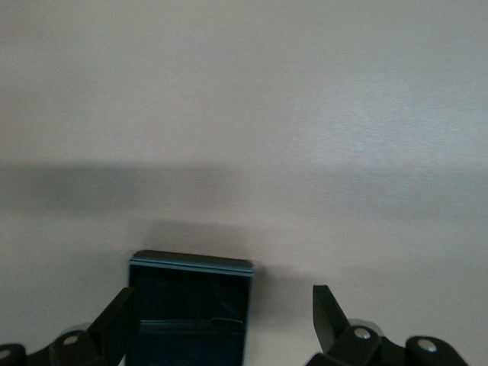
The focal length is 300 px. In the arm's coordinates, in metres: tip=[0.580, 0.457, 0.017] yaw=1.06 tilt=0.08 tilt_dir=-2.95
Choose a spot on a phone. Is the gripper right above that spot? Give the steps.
Phone: at (191, 313)
Going straight down, the gripper lands at: (226, 289)
Error right in the picture ≈ -0.021 m
Error up in the picture ≈ -0.014 m
Picture right, in the arm's axes = (cos(yaw), sin(yaw)) = (cos(1.06), sin(1.06)) = (0.489, 0.872)
Picture up, in the arm's axes = (-sin(yaw), cos(yaw)) = (-0.872, 0.489)
Move = error right * picture right + error up * picture up = -0.021 * (0.489, 0.872) + (-0.014) * (-0.872, 0.489) = (0.002, -0.025) m
Target = tip + move = (0.580, 0.457) + (0.002, -0.025) = (0.582, 0.432) m
Distance to move = sqrt(0.002^2 + (-0.025)^2) = 0.025 m
Lined up (within 0.02 m)? 0.025 >= 0.02, so no
